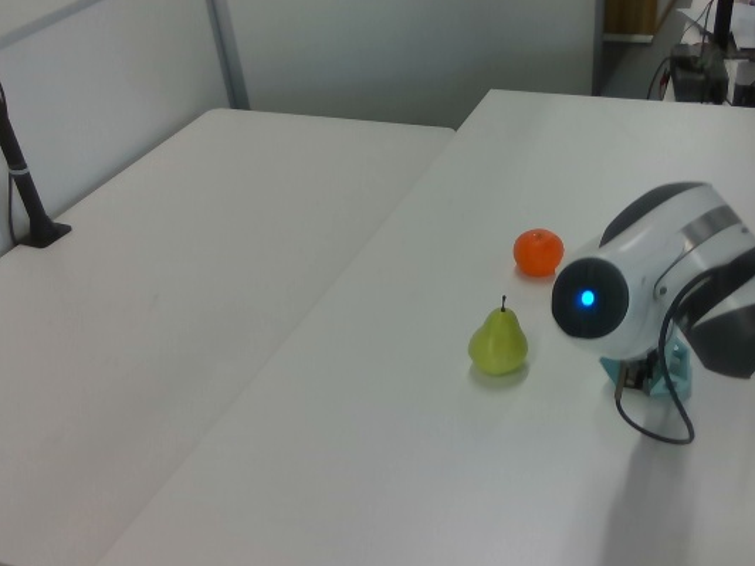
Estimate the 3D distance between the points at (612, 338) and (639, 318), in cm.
2.9
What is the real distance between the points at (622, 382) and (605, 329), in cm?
24.8
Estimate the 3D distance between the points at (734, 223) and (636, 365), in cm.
25.1
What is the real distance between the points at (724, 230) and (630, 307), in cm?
10.3
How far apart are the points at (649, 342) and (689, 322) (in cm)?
8.4
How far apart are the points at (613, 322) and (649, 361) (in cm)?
27.9
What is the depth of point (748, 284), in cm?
69.4
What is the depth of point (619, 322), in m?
0.702
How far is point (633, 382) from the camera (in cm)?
93.3
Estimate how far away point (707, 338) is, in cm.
71.4
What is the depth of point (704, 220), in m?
0.715
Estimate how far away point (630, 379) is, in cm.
93.5
